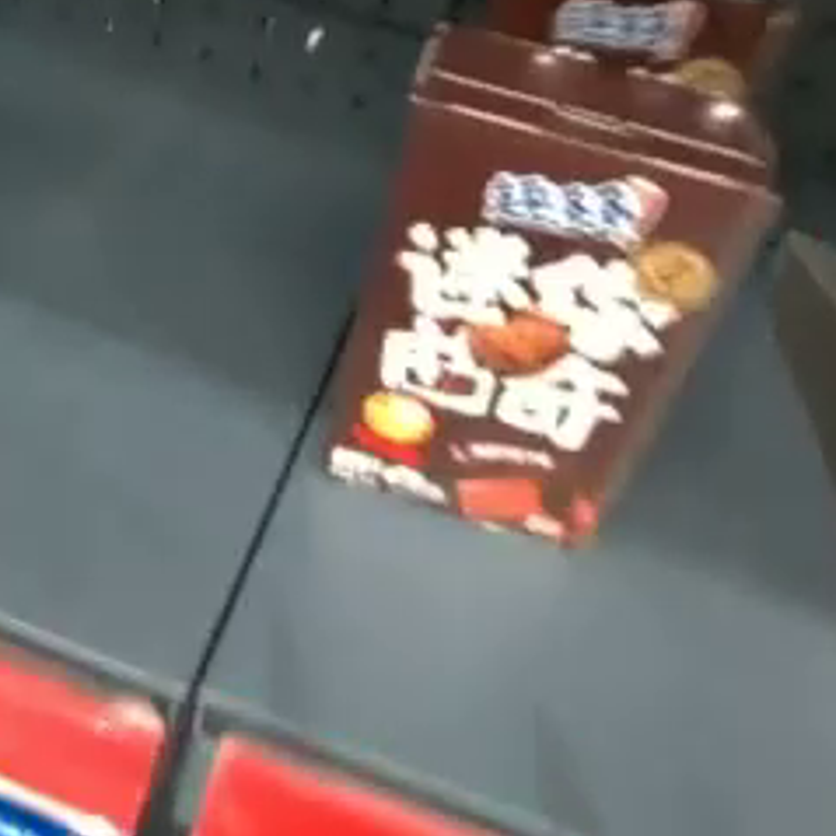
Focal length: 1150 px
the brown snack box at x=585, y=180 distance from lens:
26.6 centimeters
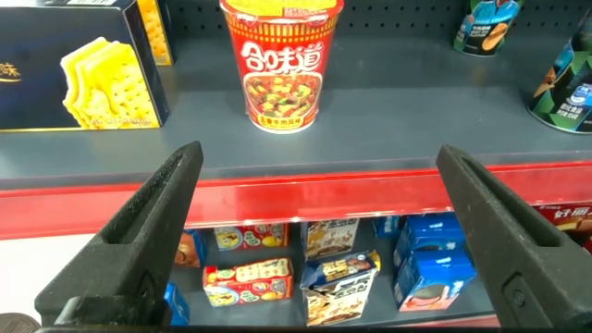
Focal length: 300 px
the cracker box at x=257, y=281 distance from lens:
50.2 centimeters
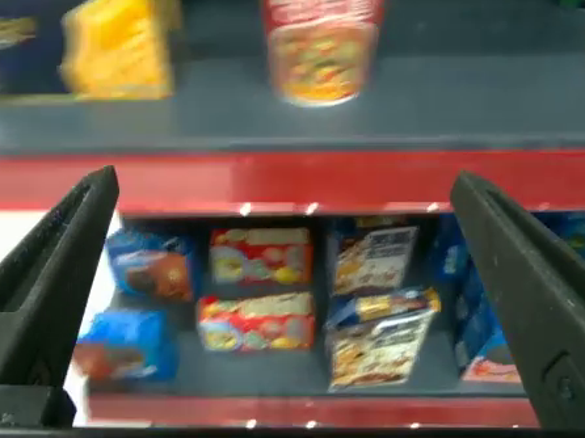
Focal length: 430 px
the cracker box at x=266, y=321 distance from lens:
54.8 centimeters
